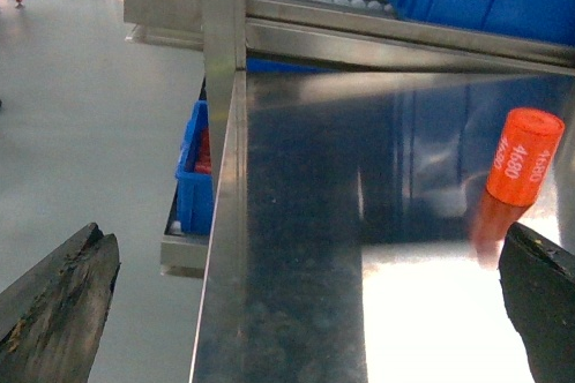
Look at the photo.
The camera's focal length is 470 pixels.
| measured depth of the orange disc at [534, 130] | 0.412 meters |
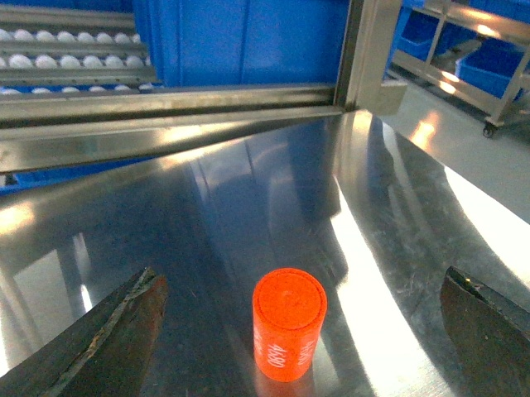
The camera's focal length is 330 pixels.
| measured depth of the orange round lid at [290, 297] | 0.224 meters |
